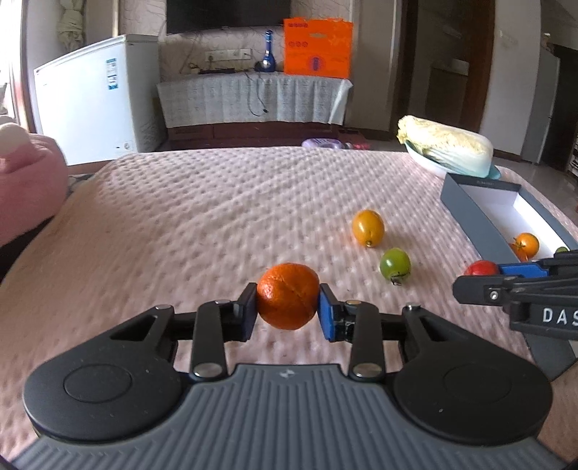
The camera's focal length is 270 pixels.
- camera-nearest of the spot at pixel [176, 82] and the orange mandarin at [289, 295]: the orange mandarin at [289, 295]
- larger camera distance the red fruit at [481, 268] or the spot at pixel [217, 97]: the spot at pixel [217, 97]
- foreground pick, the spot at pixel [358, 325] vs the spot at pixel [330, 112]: the spot at pixel [358, 325]
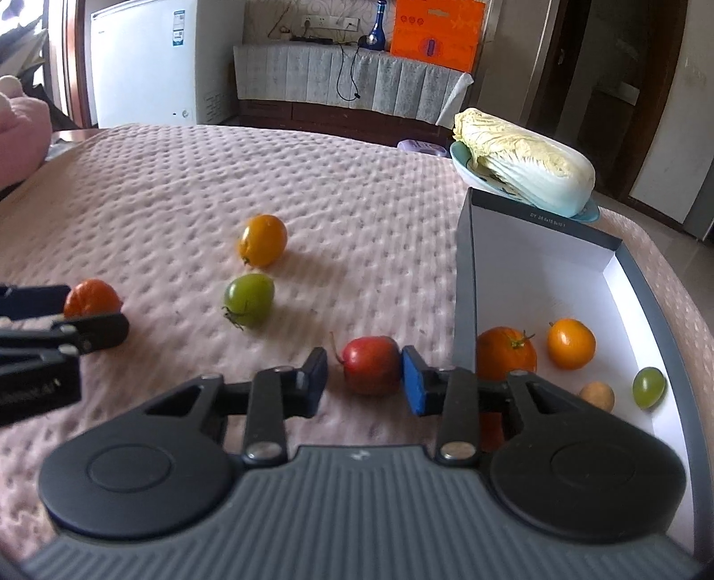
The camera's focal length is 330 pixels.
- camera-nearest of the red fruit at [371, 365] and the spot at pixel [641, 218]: the red fruit at [371, 365]
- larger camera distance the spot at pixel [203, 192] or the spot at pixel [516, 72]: the spot at pixel [516, 72]
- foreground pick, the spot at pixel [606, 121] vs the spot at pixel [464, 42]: the spot at pixel [464, 42]
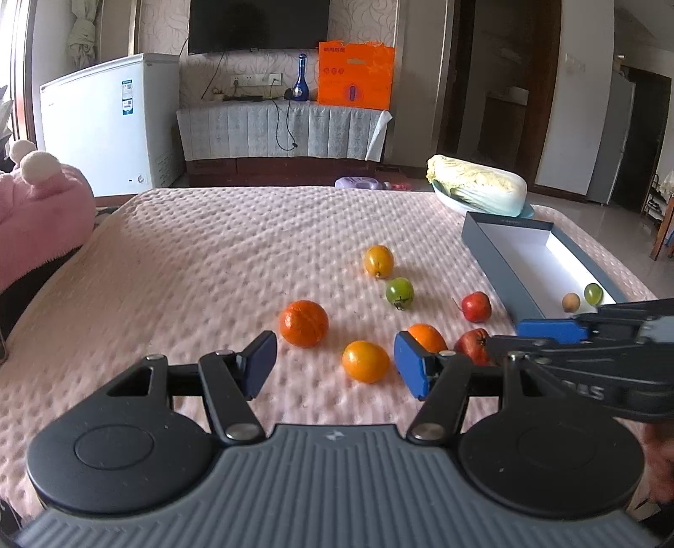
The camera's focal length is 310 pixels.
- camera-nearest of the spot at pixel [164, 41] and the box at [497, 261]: the box at [497, 261]
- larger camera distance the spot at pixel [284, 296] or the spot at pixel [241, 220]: the spot at pixel [241, 220]
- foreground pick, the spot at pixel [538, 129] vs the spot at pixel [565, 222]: the spot at pixel [565, 222]
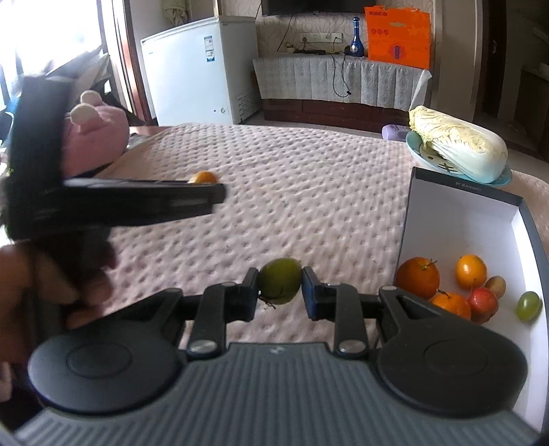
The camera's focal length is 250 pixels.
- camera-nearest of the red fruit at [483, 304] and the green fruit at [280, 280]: the green fruit
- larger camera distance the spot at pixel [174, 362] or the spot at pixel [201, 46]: the spot at pixel [201, 46]
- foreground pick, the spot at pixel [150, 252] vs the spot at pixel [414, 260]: the spot at pixel [414, 260]
